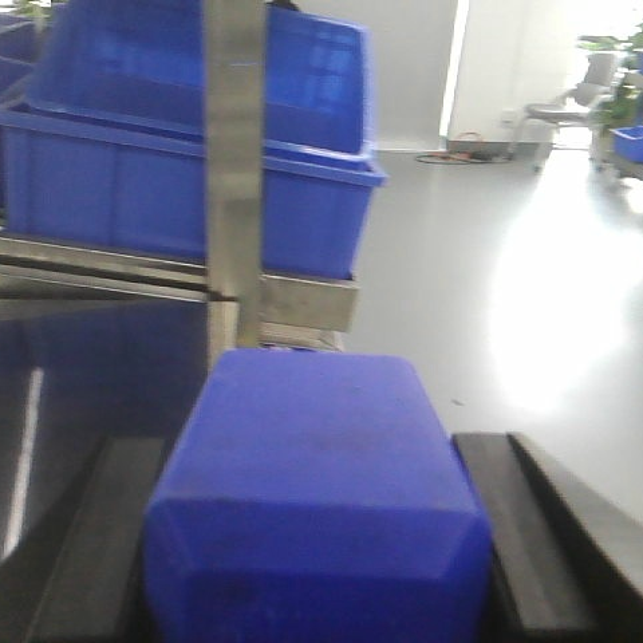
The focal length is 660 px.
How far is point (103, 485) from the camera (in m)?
0.096
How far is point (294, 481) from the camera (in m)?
0.084
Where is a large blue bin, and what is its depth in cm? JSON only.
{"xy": [314, 516], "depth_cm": 7.8}
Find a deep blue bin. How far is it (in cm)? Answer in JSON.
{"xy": [123, 60], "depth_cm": 100.5}
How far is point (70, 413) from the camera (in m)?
0.552
